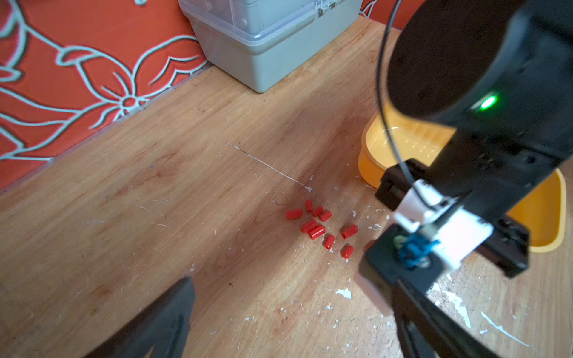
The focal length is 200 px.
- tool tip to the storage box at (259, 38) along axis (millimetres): 319
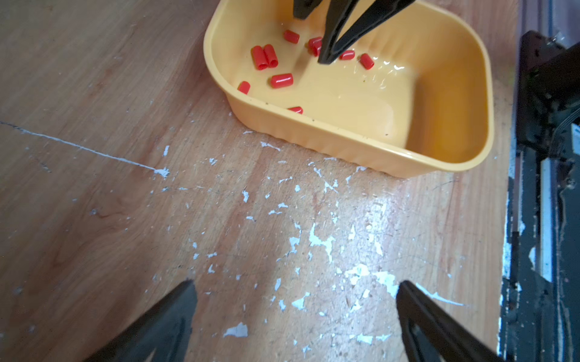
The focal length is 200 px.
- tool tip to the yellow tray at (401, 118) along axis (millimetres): 180
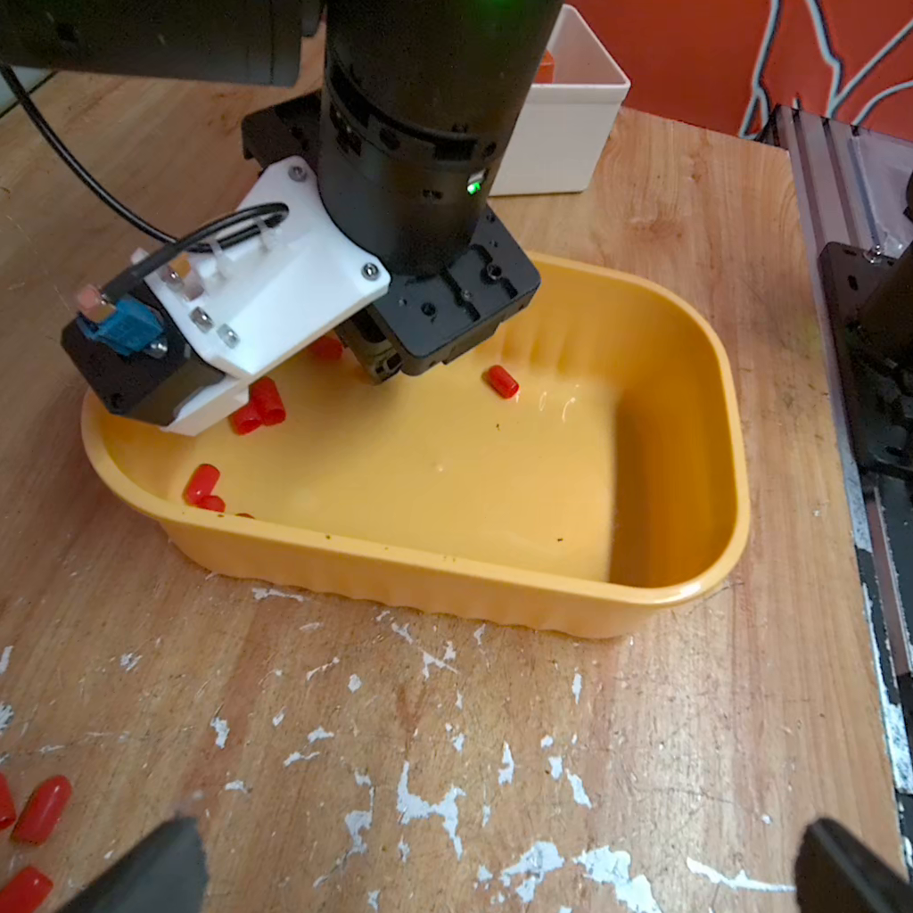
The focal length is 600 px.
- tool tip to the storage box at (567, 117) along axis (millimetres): 395
